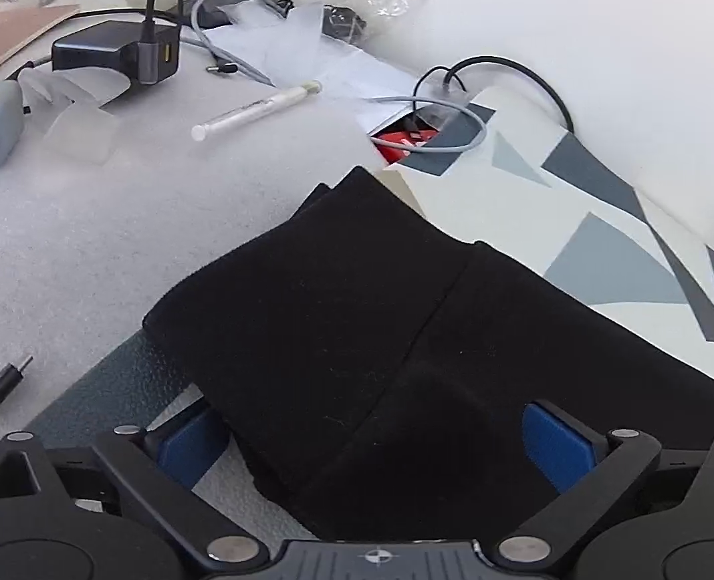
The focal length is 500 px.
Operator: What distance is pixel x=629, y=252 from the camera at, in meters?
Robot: about 0.331 meters
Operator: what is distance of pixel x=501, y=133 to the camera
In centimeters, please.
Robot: about 39.8 centimeters
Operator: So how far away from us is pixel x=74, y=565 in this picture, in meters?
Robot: about 0.051 meters
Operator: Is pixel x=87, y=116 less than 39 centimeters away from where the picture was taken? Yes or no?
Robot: yes
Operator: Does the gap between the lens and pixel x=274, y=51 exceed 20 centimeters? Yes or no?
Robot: yes
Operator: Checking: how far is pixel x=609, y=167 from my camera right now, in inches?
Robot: about 16.8 inches
